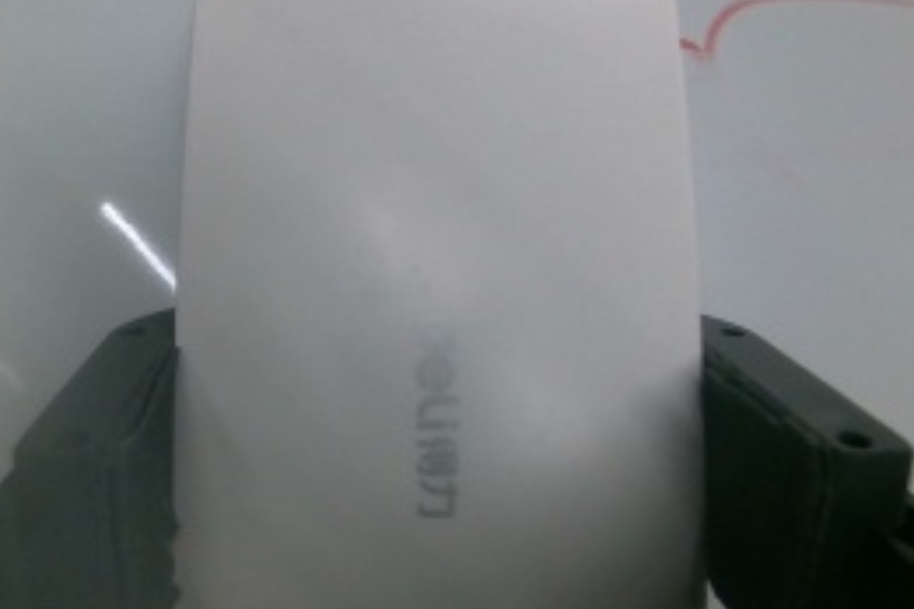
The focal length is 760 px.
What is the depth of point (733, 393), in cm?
7.9
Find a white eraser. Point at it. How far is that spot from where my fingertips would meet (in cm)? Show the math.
Where the fingertips would meet: at (412, 358), depth ≈ 11.2 cm
White eraser: at (439, 411), depth ≈ 8.4 cm
Ahead = object depth - fingertip depth = 8.4 - 11.2 = -2.8 cm
Right of the fingertips ≈ 0.1 cm
Down from the fingertips ≈ 0.4 cm
Distance = √(ahead² + right² + down²) = √((-2.8)² + 0.1² + 0.4²) = 2.8 cm
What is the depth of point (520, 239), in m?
0.085
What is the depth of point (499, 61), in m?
0.088
